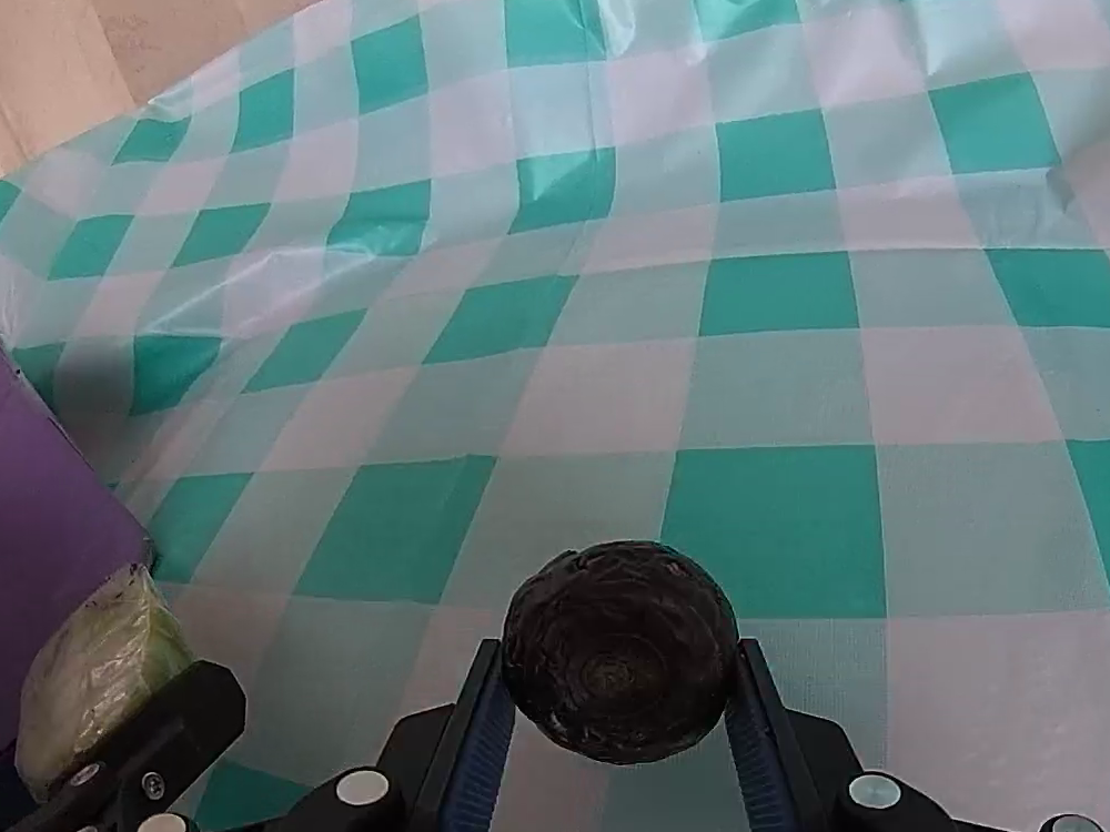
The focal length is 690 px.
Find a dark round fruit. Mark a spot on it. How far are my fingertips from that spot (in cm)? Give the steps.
Where the fingertips would meet: at (627, 681), depth: about 12.9 cm
Dark round fruit: at (618, 666), depth: about 10.8 cm
Forward = object depth - fingertip depth = 10.8 - 12.9 = -2.1 cm
Right of the fingertips: about -0.2 cm
Down from the fingertips: about -0.9 cm
Total distance = sqrt(forward^2 + right^2 + down^2) = sqrt((-2.1)^2 + (-0.2)^2 + (-0.9)^2) = 2.3 cm
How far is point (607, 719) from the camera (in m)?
0.108
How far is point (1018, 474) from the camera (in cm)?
16.1
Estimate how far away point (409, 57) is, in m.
0.348
